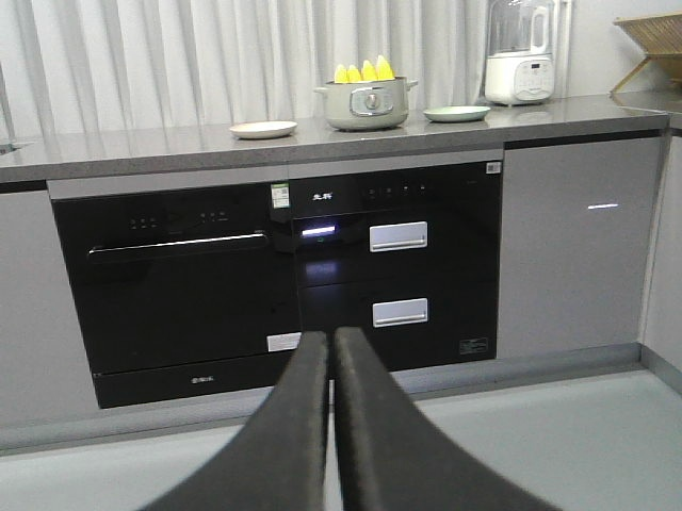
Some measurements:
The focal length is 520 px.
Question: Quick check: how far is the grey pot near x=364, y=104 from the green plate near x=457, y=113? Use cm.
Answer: 29.7 cm

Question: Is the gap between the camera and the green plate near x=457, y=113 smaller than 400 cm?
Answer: yes

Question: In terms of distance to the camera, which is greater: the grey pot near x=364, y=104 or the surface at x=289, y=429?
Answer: The grey pot near x=364, y=104 is further away.

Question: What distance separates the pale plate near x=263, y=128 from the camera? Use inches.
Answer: It's roughly 62.6 in from the lens.

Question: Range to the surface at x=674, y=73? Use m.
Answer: Estimated at 1.956 m.

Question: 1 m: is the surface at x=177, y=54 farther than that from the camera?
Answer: yes

